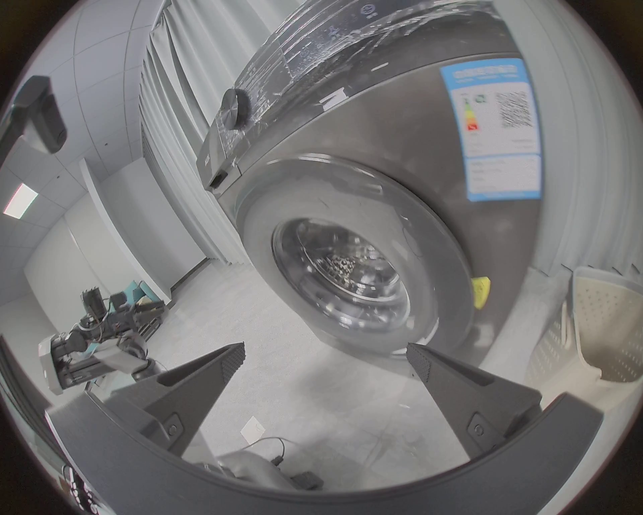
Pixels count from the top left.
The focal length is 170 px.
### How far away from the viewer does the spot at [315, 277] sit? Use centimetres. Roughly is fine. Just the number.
49

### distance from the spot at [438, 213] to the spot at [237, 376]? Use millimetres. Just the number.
1092

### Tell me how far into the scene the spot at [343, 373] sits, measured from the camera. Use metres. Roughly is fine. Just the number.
0.61

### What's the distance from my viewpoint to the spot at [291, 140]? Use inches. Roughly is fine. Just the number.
7

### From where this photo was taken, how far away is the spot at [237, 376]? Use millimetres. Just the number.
773

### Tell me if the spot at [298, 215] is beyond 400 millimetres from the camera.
No.

